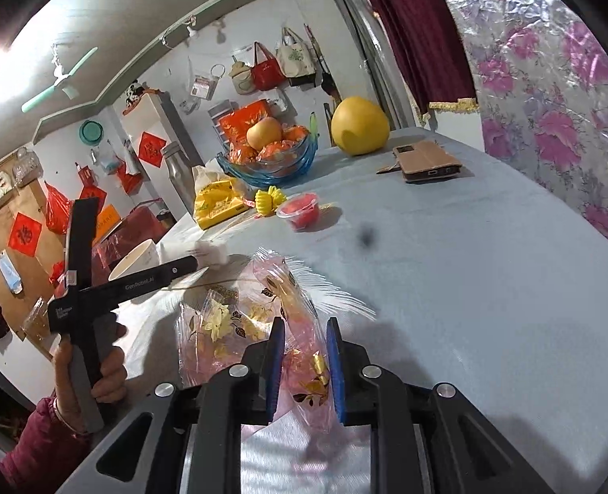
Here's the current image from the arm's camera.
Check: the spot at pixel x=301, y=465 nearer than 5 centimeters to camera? No.
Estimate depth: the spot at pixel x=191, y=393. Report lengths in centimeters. Roughly 6.8 centimeters.
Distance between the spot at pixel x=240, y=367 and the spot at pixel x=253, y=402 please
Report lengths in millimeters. Roughly 15 millimeters.
